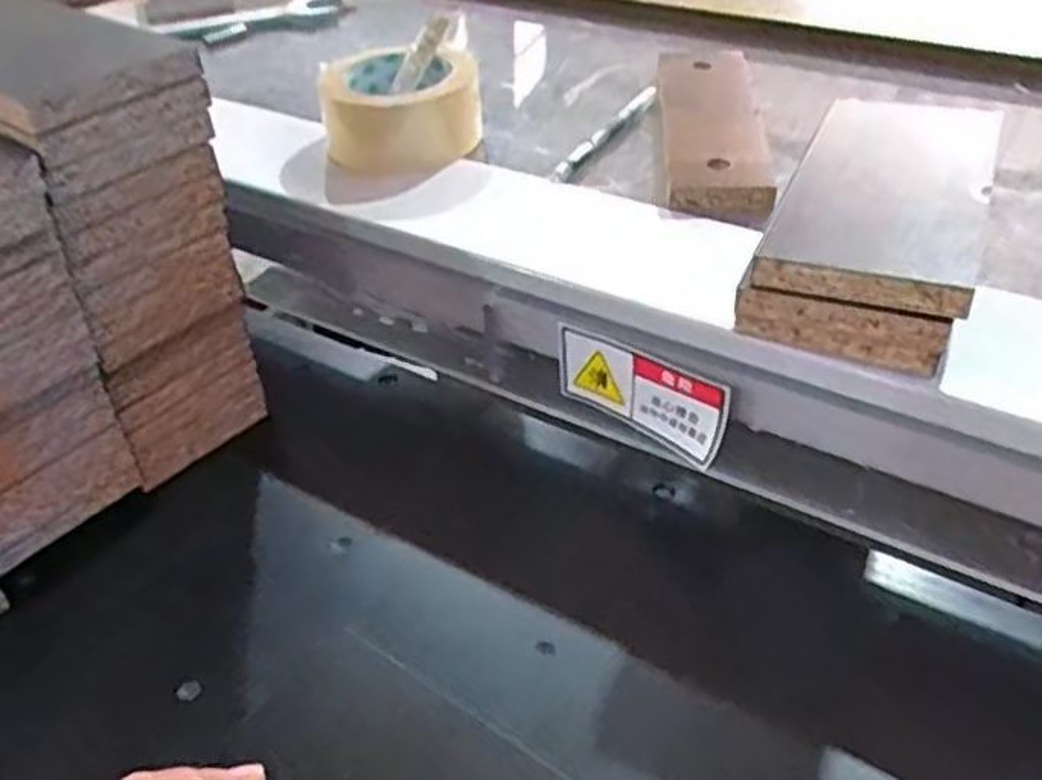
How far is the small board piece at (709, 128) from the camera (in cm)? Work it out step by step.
Edge pixels: (724, 50), (736, 224)
Actual size ≈ 11.8 cm
Size in pixels = √((736 − 724)² + (224 − 50)²) = 174 px
Focal length ≈ 920 px
Distance from the camera = focal length × actual size ÷ size in pixels = 920 × 11.8 ÷ 174 = 62.4 cm
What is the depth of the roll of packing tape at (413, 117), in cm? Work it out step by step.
Edge pixels: (320, 108), (481, 108)
Actual size ≈ 11.0 cm
Size in pixels = 481 − 320 = 161 px
Distance from the camera = focal length × actual size ÷ size in pixels = 920 × 11.0 ÷ 161 = 62.9 cm
